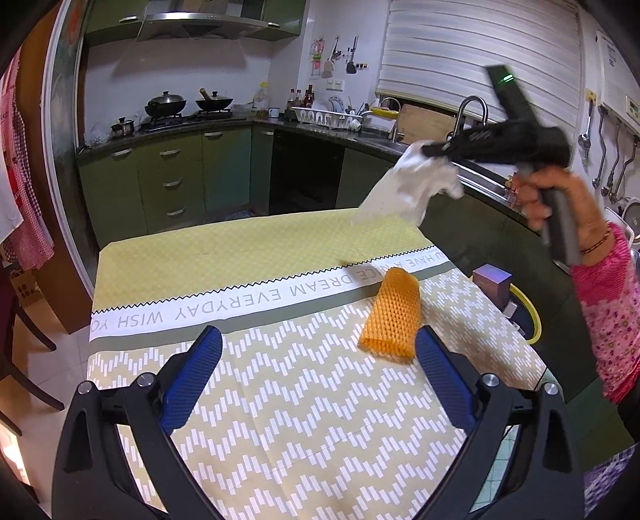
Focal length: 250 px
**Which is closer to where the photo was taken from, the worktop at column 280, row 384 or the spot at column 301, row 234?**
the worktop at column 280, row 384

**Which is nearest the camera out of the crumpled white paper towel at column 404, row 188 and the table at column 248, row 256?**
the crumpled white paper towel

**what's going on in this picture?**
in a kitchen with green cabinets, a person's hand holds a dark gripper tool gripping a crumpled white sheet over a covered table, with another gripper's blue-padded jaws in the foreground.

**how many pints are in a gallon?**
8 pints

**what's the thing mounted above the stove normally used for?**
clearing smoke and cooking fumes

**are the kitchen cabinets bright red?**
no, they're dark green.

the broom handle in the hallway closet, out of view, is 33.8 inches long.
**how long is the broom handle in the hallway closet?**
it's 33.8 inches long.

